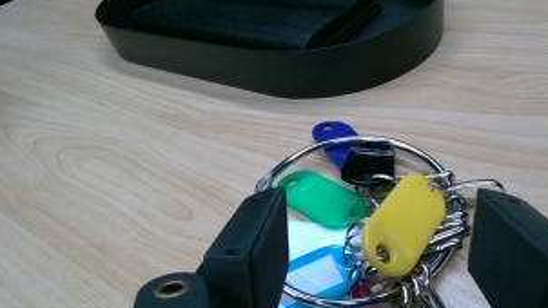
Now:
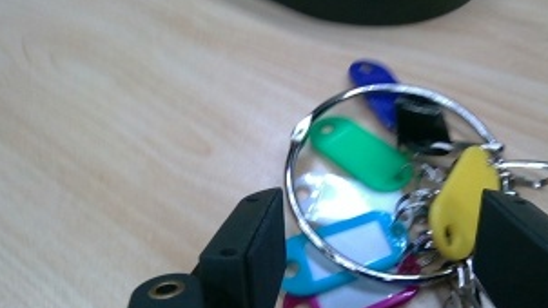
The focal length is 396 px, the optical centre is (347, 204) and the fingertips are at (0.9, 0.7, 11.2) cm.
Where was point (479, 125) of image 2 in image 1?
[432, 159]
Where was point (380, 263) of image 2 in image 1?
[332, 291]
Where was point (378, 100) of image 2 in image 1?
[337, 151]
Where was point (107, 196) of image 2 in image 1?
[104, 263]
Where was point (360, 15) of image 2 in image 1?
[326, 86]
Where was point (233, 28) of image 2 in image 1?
[219, 116]
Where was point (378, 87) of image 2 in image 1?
[336, 140]
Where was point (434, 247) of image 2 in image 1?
[376, 268]
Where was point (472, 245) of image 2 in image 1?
[415, 260]
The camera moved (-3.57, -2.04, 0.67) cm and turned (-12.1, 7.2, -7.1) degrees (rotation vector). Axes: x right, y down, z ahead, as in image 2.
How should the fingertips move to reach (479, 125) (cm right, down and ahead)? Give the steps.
Same point in image 1: (432, 159)
Lens distortion: small
Corrected for the turn = (432, 159) rotated by (12.1, -7.2, 7.1) degrees = (394, 81)
Shift in x = 394 − 479 = -85 px
Pixels from centre = 394 − 347 = 47 px
Depth = (focal length × move right − pixels from centre × move ahead) / shift = (396 × (-3.57) − 47 × 0.67) / (-85) = (-1413.72 − 31.49) / (-85) = -1445.21 / (-85) = 17.0 cm
Right of the camera = (x − centre x) × depth / focal length = (479 − 347) × 17.0 / 396 = 5.7 cm
Down from the camera = (y − centre y) × depth / focal length = (125 − 204) × 17.0 / 396 = -3.4 cm
Offset = (right, down, depth) − fingertips = (5.7, -3.4, 17.0) − (0.9, 0.7, 11.2) = (4.8, -4.1, 5.8) cm
Between the fingers? no
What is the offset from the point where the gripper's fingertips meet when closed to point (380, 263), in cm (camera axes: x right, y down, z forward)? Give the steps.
Same point in image 1: (332, 291)
Lens distortion: small
Corrected for the turn = (332, 291) rotated by (12.1, -7.2, 7.1) degrees = (277, 201)
Shift in x = 277 − 380 = -103 px
Pixels from centre = 277 − 347 = -70 px
Depth = (focal length × move right − pixels from centre × move ahead) / shift = (396 × (-3.57) − (-70) × 0.67) / (-103) = (-1413.72 − (-46.9)) / (-103) = -1366.82 / (-103) = 13.3 cm
Right of the camera = (x − centre x) × depth / focal length = (380 − 347) × 13.3 / 396 = 1.1 cm
Down from the camera = (y − centre y) × depth / focal length = (263 − 204) × 13.3 / 396 = 2.0 cm
Offset = (right, down, depth) − fingertips = (1.1, 2.0, 13.3) − (0.9, 0.7, 11.2) = (0.2, 1.3, 2.1) cm
Between the fingers? no
